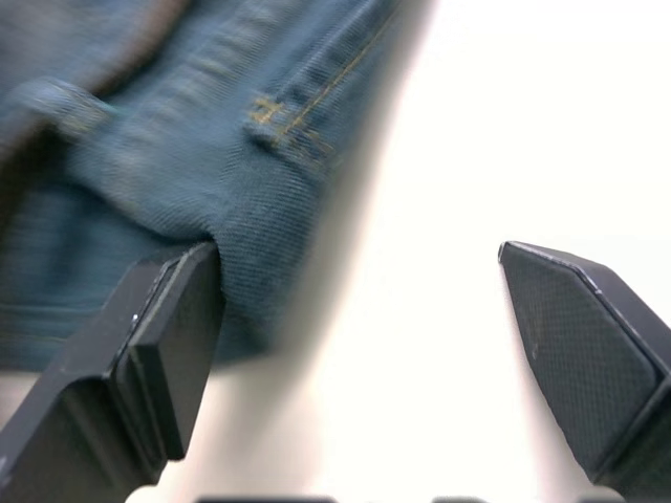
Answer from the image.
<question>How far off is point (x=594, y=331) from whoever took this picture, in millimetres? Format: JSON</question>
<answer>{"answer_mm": 66}</answer>
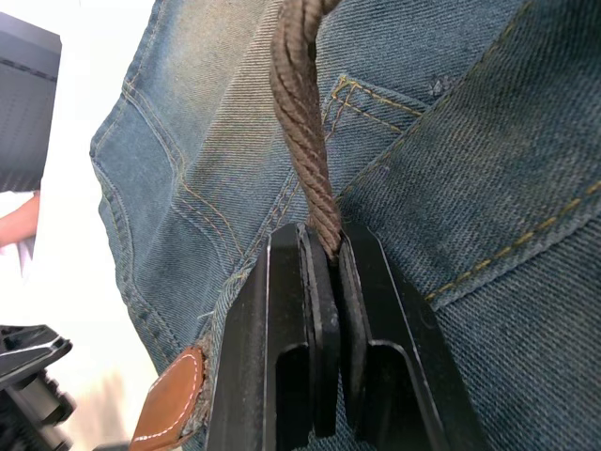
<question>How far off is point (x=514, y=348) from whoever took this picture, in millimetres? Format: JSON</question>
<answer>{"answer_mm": 73}</answer>
